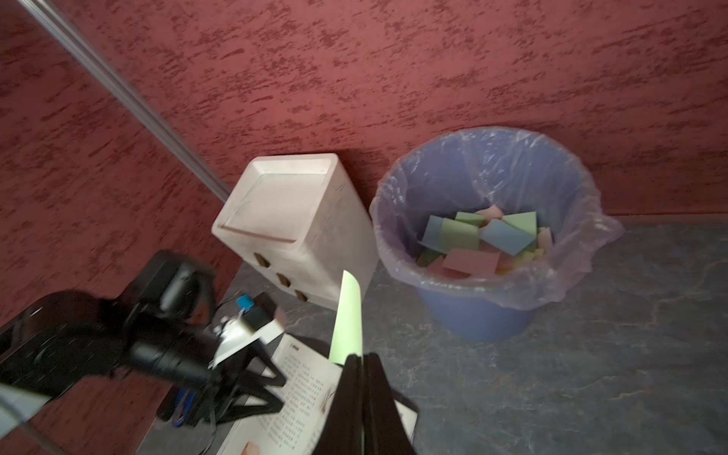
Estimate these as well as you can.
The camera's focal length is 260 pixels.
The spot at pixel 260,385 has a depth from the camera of 33.8 centimeters.
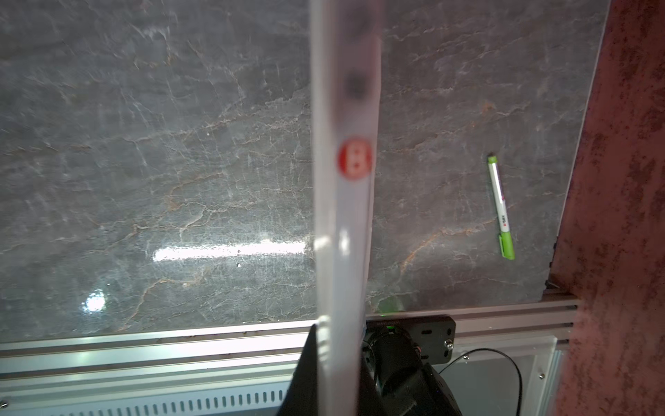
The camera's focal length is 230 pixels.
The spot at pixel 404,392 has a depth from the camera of 21.5 centimeters.
